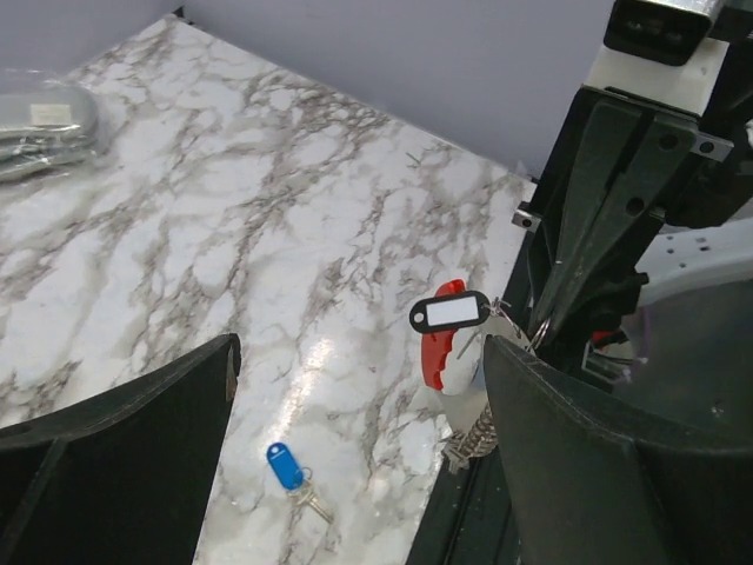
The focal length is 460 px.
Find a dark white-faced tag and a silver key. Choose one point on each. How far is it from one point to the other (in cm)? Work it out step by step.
Dark white-faced tag: pixel (466, 308), depth: about 26.4 cm
Silver key: pixel (304, 494), depth: about 43.7 cm
Offset in the image plane: about 22.2 cm
Depth offset = 43.7 - 26.4 = 17.3 cm
Straight-line distance = sqrt(offset in the image plane^2 + depth offset^2) = sqrt(22.2^2 + 17.3^2) = 28.1 cm
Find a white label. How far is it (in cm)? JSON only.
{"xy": [45, 114], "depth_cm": 54.5}
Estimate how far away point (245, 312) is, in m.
0.526
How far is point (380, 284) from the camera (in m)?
0.580
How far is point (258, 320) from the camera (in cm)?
52.3
